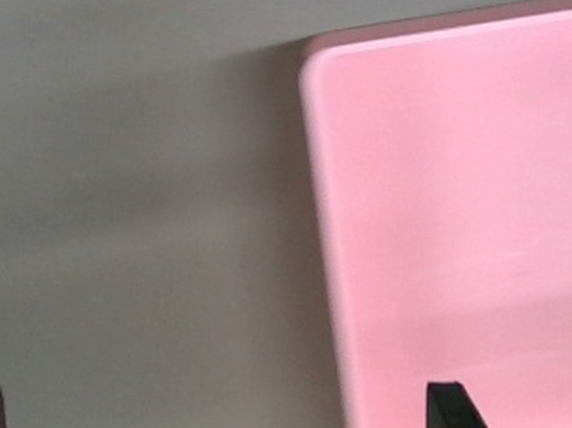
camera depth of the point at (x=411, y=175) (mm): 432
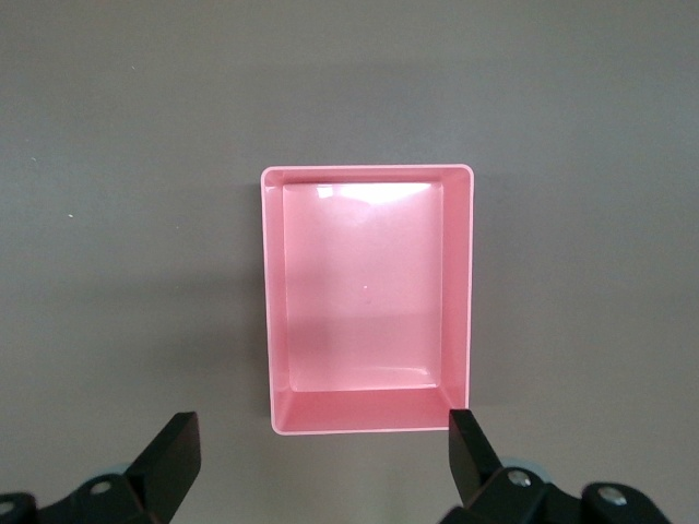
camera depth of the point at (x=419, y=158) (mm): 570
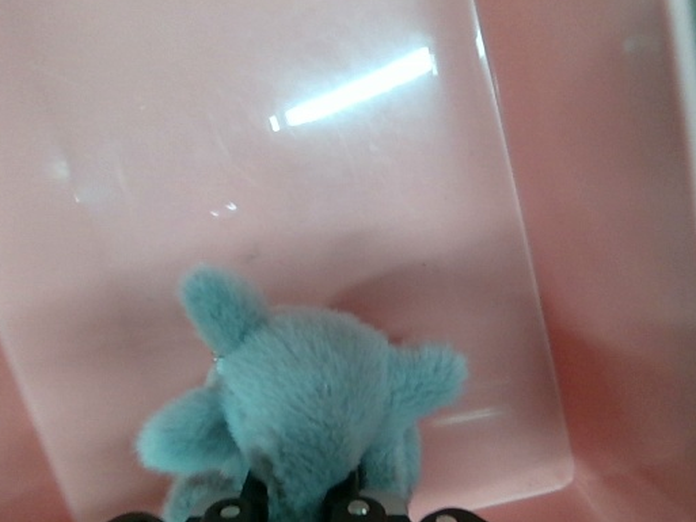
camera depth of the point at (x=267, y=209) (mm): 200
